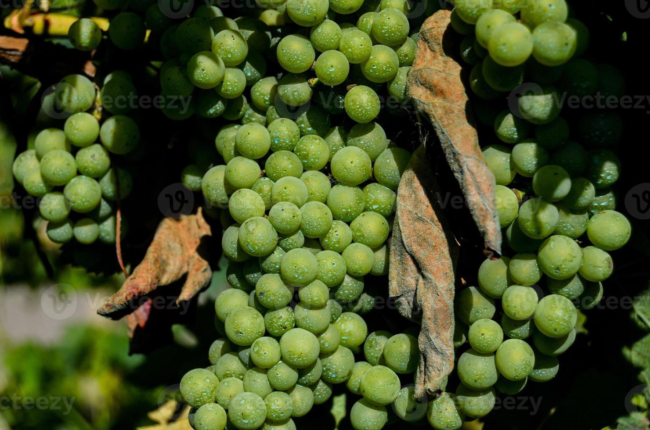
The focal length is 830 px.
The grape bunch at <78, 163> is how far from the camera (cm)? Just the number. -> 30.3
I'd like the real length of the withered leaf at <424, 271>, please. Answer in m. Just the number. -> 0.077
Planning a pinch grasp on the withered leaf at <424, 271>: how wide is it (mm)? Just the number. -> 21
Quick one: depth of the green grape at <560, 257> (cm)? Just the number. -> 25.3
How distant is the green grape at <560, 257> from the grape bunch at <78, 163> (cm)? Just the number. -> 17.3
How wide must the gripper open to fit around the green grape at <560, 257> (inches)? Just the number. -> 0.5
